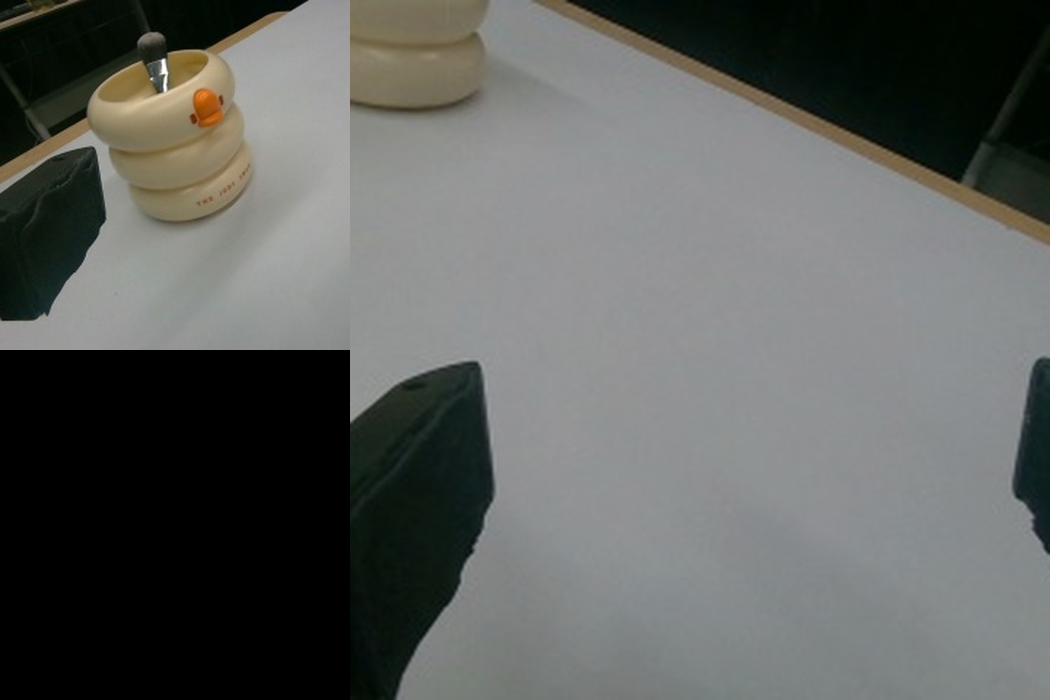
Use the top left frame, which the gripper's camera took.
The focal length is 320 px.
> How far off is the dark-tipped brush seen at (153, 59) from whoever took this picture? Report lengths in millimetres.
243 mm
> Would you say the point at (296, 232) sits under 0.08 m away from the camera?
no
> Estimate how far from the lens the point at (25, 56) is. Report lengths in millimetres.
1621 mm
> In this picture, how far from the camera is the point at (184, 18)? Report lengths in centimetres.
249 cm
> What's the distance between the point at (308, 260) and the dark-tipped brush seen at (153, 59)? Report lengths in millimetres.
179 mm
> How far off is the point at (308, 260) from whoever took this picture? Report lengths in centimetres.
18 cm
